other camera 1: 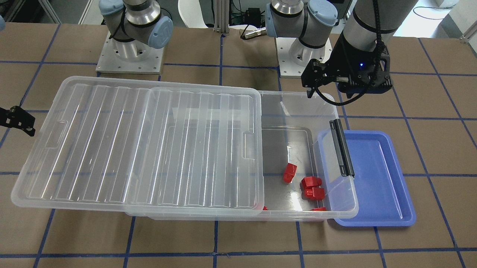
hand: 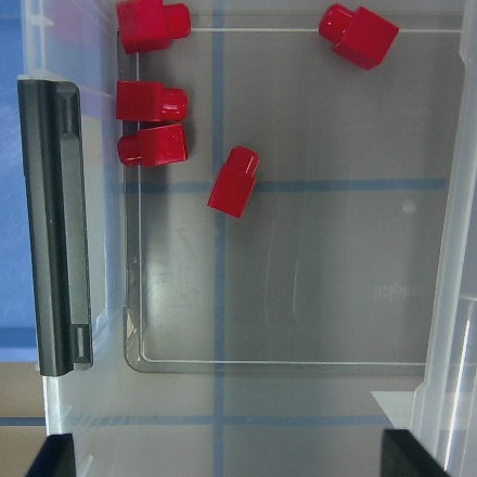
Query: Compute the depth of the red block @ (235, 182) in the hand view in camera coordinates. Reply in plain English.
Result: The depth is 42 cm.
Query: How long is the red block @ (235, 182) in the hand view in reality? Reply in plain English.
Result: It's about 6 cm long.
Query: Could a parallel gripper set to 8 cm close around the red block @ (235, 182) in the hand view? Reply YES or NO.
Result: YES.
